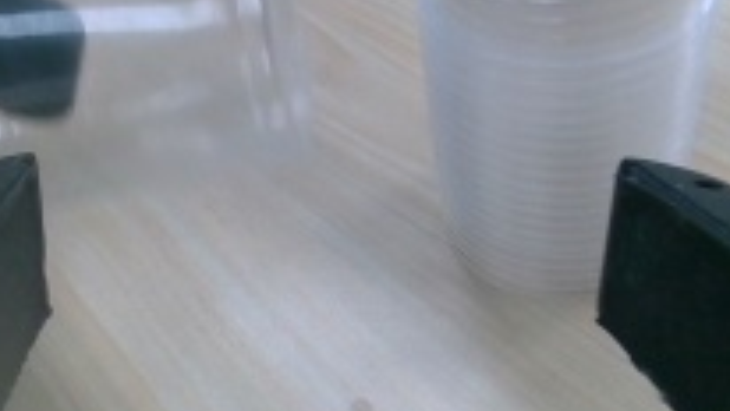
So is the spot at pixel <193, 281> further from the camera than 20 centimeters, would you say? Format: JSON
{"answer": true}
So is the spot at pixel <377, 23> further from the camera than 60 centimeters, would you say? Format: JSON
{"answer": false}
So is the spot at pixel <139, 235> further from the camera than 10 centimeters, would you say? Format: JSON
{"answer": true}
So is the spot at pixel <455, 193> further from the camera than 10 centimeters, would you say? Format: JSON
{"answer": true}
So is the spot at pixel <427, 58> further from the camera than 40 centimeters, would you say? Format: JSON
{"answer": false}
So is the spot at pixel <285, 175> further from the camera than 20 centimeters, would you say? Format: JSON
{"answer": true}
